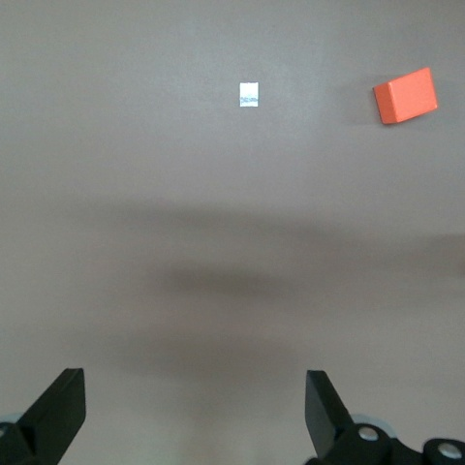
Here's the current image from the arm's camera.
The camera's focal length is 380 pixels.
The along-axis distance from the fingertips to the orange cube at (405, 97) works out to 293 millimetres.
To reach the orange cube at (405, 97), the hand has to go right.
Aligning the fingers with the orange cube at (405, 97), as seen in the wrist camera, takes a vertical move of 201 millimetres up.
